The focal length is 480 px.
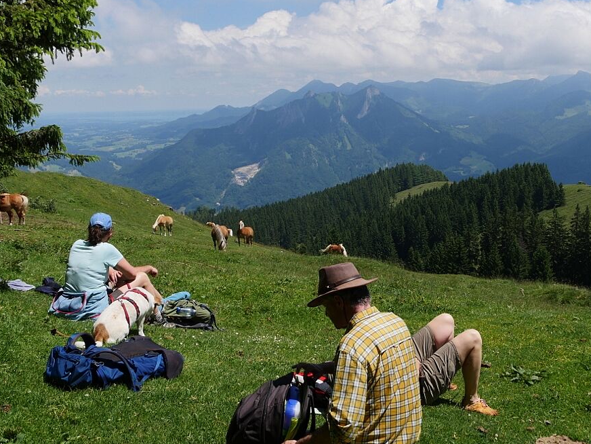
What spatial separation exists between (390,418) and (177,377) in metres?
5.22

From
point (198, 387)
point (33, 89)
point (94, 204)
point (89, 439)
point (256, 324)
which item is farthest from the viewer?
point (94, 204)

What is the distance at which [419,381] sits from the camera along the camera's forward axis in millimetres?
8110

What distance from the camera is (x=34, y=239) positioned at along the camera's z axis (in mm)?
25256

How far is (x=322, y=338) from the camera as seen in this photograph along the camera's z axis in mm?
15419

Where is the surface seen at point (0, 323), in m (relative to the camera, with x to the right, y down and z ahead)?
(-6.32, 2.15, 11.08)

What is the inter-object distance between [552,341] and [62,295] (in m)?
13.7

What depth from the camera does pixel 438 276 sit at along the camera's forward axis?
37.9 metres

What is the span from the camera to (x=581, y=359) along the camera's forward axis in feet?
40.3

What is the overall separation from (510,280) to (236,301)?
83.5ft

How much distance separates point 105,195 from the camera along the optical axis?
6275cm

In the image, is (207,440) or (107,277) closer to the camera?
(207,440)

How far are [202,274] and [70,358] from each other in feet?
44.2

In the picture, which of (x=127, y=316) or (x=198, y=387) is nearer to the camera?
(x=198, y=387)

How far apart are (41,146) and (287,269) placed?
55.5ft

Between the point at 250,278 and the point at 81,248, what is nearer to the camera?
the point at 81,248

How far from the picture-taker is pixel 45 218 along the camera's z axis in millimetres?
36496

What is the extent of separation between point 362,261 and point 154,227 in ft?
69.6

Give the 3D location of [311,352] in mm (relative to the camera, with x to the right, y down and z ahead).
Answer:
(444, 3336, 12721)

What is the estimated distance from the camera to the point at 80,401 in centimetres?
817

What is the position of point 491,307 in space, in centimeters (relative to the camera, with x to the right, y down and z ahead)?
(841, 362, 2041)

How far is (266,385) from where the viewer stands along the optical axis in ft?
22.1

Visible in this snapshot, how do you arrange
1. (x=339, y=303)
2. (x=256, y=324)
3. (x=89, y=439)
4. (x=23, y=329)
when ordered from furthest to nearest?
(x=256, y=324)
(x=23, y=329)
(x=89, y=439)
(x=339, y=303)
